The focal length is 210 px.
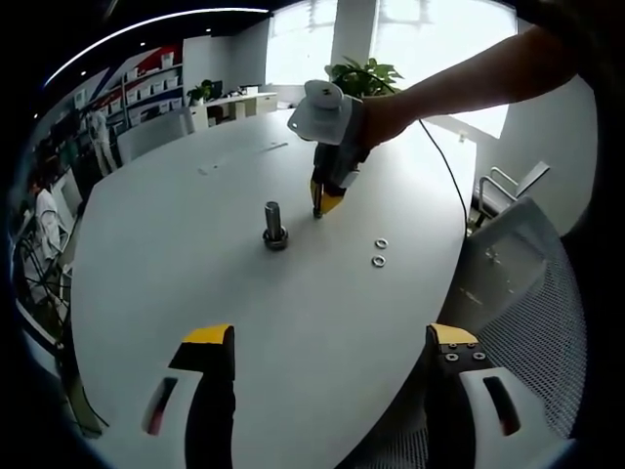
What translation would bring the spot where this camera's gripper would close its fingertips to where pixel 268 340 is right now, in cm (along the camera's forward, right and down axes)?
(7.6, -6.1, 4.7)

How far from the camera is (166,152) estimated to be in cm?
60.4

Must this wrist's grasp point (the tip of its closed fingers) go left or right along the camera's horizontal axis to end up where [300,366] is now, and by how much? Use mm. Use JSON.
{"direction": "left", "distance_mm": 26}

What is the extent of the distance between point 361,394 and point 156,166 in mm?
810

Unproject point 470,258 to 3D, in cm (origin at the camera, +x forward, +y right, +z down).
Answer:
(29.7, 25.8, 3.4)

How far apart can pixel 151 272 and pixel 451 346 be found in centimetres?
35.4

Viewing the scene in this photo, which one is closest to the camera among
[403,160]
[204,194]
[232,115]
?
[204,194]

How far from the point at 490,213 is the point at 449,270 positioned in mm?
1299

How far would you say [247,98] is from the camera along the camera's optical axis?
2351 millimetres

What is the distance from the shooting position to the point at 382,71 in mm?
651

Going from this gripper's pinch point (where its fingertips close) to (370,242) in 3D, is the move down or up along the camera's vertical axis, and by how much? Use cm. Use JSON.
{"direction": "up", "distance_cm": 5.3}

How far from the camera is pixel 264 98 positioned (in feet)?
8.24

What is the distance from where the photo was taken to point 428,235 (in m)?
0.33

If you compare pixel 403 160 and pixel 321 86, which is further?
pixel 403 160

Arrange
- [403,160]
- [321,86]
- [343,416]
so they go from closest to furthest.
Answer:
[343,416]
[321,86]
[403,160]

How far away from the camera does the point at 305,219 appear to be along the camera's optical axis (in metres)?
0.34

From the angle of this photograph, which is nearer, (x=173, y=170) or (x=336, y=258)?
(x=336, y=258)

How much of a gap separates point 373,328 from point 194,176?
521 millimetres

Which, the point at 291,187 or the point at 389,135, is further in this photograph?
the point at 291,187

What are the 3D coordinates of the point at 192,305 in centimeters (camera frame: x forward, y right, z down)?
(20.6, -15.9, 8.0)

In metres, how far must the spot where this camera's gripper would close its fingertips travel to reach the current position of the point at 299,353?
0.09

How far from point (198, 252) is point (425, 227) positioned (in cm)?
38.5

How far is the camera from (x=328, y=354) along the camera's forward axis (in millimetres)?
186

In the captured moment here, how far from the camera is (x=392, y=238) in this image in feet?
1.05

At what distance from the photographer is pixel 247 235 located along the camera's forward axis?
30.0cm

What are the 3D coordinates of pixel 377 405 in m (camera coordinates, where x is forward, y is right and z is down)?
(0.147, 0.052, 0.159)

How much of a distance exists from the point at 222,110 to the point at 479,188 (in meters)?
3.17
